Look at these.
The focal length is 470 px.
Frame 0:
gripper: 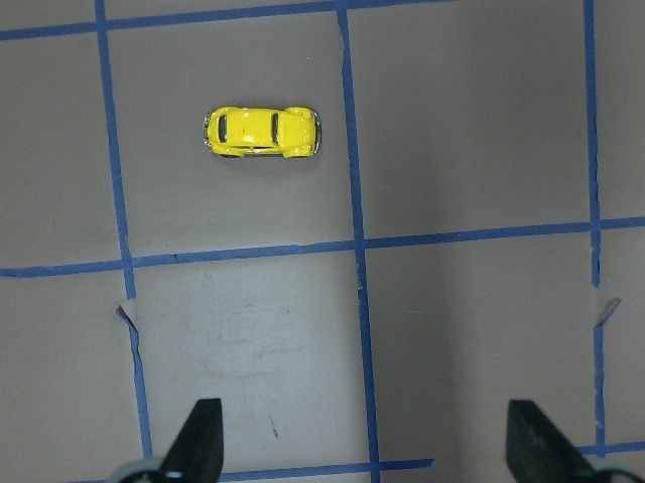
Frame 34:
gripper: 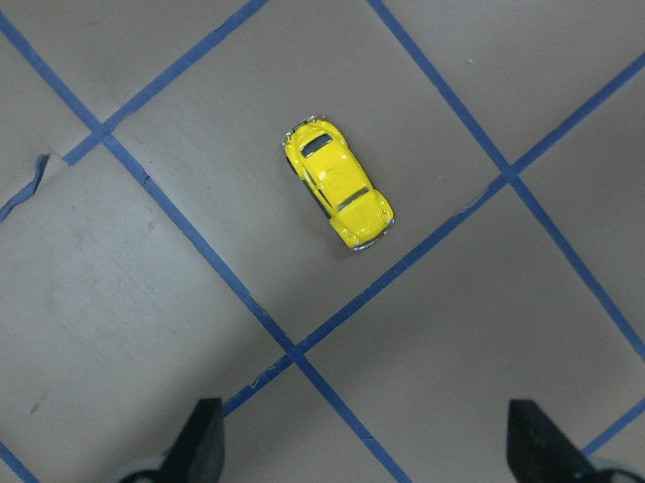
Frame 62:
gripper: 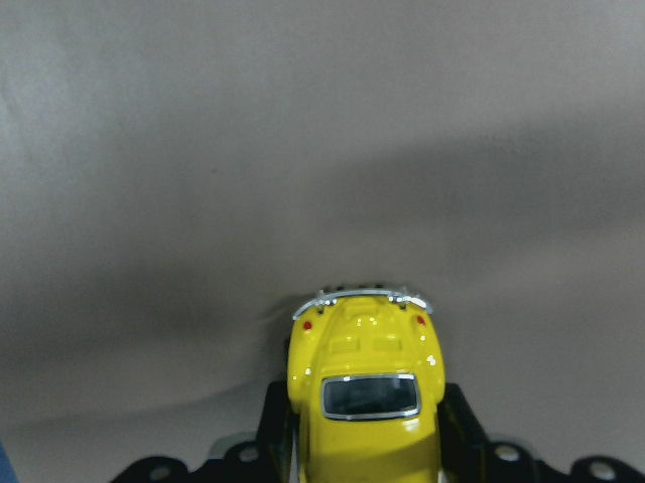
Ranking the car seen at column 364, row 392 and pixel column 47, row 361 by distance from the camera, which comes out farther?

Pixel column 47, row 361

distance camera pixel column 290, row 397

13.6cm

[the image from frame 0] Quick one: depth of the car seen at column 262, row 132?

44.6cm

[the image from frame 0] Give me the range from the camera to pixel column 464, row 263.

48.1cm

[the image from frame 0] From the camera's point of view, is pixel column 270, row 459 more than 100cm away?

No

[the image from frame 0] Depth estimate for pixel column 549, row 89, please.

46.5cm

